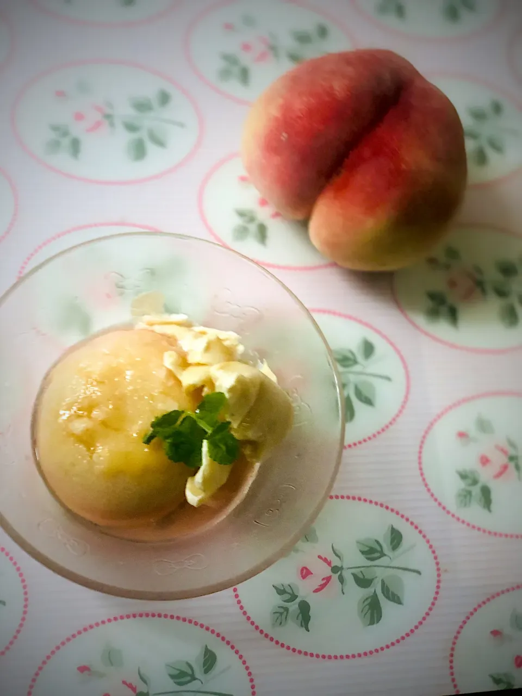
- Measure the width of the scoop of ice cream at pixel <111, 429> from the image.
A. 10 centimeters B. 7 centimeters C. 5 centimeters
- B.
- What would you say the width of the mint sprig at pixel <195, 432> is? Round it.
- 3 centimeters
- What's the whole peach at pixel <358, 156>'s width?
A. 5 centimeters B. 9 centimeters
- B.
- camera to the mint sprig at pixel <195, 432> distance pls
A. 15 centimeters B. 32 centimeters
- B.
